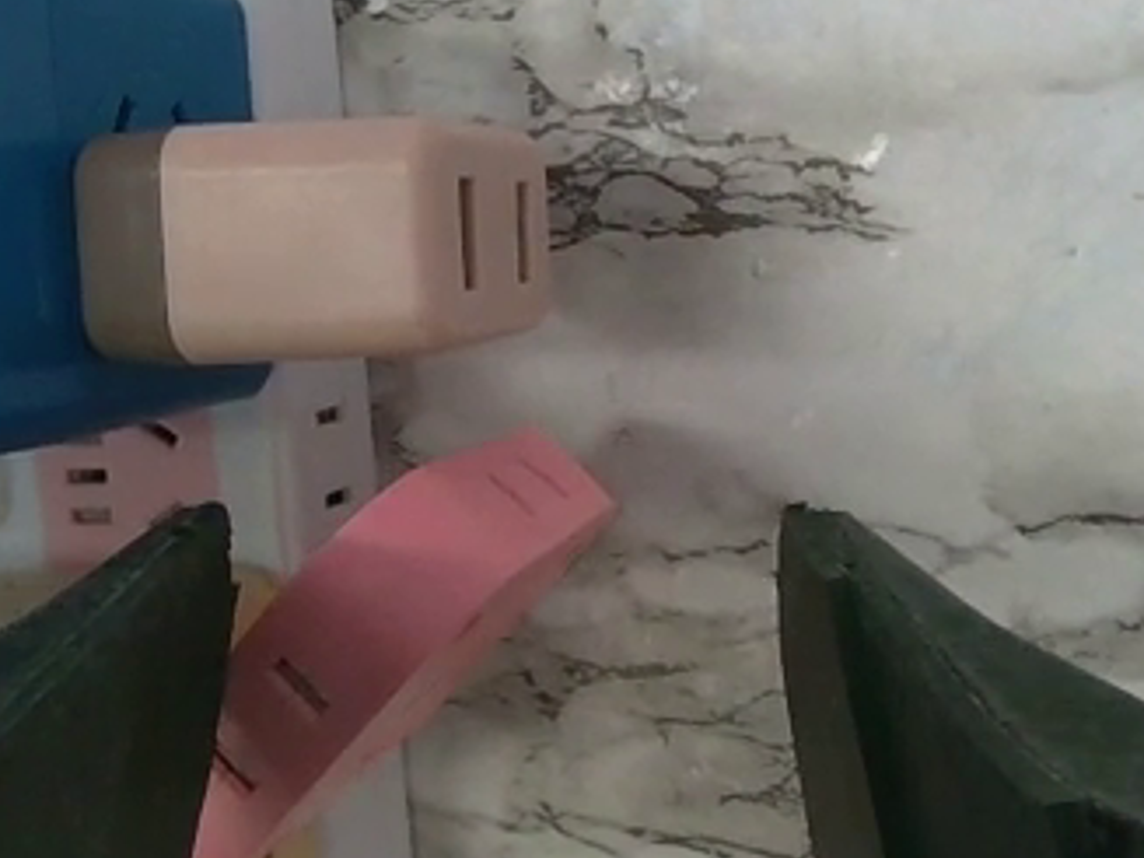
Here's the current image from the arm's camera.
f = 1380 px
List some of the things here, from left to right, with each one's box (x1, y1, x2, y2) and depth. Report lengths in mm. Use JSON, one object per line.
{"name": "pink plug adapter", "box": [35, 413, 220, 571], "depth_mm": 213}
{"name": "beige plug adapter", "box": [77, 119, 549, 364], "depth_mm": 148}

